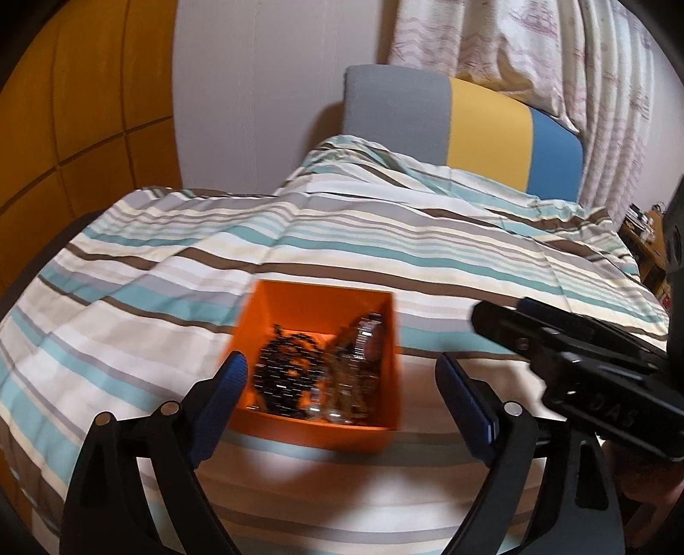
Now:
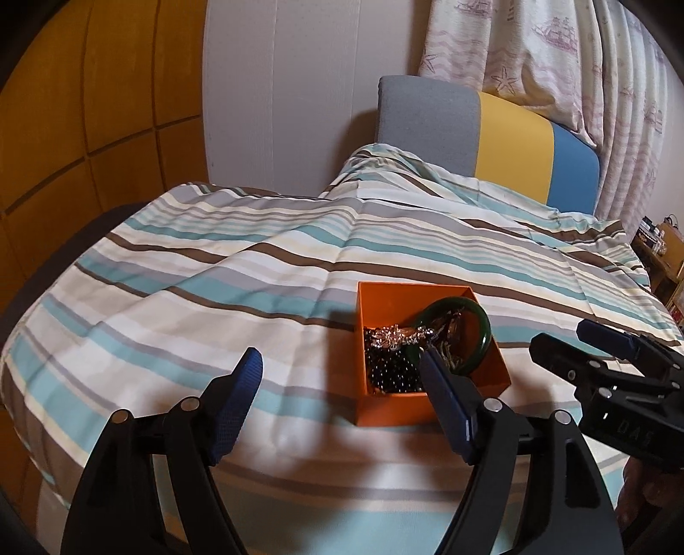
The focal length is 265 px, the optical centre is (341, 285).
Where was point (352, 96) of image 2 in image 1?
[321, 89]
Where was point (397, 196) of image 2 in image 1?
[351, 188]
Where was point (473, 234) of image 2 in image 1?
[430, 225]
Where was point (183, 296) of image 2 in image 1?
[116, 306]
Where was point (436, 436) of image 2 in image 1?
[339, 467]
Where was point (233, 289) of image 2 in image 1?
[158, 297]
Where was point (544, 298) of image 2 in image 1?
[508, 294]
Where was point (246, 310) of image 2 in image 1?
[167, 318]
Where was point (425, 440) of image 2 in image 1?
[324, 470]
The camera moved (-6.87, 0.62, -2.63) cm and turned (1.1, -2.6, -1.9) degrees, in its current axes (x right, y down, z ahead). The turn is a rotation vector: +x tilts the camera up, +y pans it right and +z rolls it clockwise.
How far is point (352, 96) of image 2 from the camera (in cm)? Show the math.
Match in image 1: (321, 89)
Lens distortion: too large to triangulate
Depth ≈ 98.3 cm
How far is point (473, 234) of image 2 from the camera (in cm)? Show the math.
Match in image 1: (430, 225)
Lens distortion: too large to triangulate
Depth ≈ 40.8 cm
